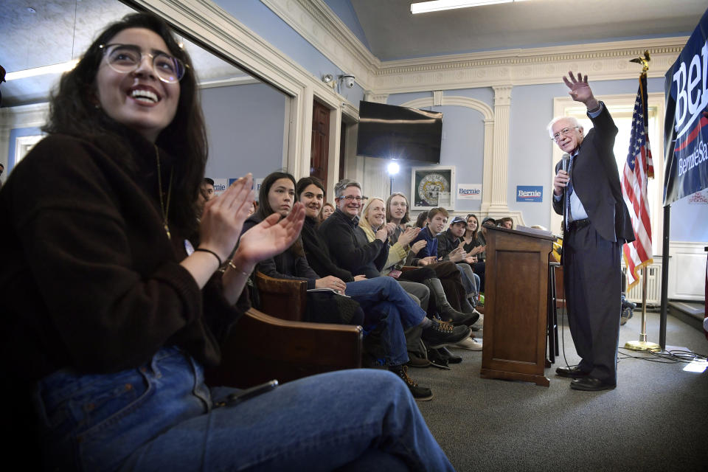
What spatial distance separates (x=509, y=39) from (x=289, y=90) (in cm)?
361

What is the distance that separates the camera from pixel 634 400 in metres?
2.15

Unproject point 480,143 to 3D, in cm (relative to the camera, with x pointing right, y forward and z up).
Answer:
(194, 672, 142)

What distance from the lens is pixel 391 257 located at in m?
3.03

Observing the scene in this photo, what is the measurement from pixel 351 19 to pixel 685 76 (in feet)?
14.3

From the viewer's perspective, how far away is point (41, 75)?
8.63 feet

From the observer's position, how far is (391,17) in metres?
6.08

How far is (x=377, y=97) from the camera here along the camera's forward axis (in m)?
7.18

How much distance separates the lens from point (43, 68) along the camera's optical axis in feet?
8.81

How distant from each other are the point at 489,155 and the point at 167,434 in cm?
662

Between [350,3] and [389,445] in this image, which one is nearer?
[389,445]

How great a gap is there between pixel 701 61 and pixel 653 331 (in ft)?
8.90

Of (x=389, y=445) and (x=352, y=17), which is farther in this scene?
(x=352, y=17)

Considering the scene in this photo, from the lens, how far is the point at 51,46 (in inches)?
108

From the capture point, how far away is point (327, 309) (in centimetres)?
187

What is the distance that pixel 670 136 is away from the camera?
3.26 metres

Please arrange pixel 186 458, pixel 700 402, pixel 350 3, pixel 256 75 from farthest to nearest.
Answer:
pixel 350 3
pixel 256 75
pixel 700 402
pixel 186 458

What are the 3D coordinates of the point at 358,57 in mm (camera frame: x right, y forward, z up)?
(71, 6465, 2643)

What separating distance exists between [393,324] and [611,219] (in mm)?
1284

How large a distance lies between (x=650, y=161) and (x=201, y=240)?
3.68 metres

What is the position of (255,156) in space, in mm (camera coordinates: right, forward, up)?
(-1272, 5652, 1024)

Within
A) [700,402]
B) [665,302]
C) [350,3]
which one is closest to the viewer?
[700,402]
